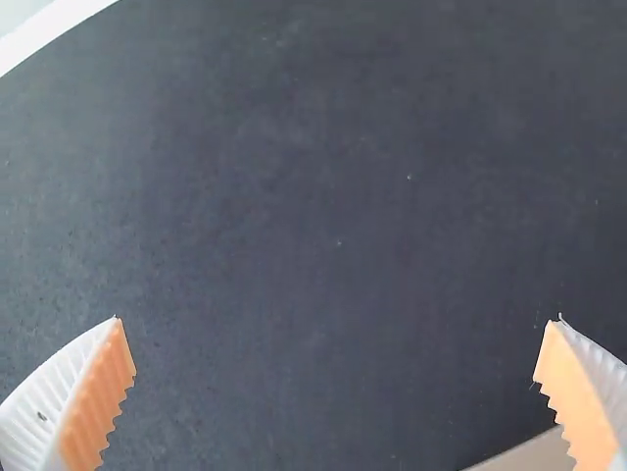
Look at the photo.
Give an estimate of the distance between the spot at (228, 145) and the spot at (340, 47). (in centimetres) Looks like 14.0 cm.
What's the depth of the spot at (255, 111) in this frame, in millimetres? Maybe 451 mm.
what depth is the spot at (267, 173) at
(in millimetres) The camera is 418 mm from the spot at (267, 173).
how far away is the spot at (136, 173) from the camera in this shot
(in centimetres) I'd say 44.5 cm.
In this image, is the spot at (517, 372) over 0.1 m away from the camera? Yes.
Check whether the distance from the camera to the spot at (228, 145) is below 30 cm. No.
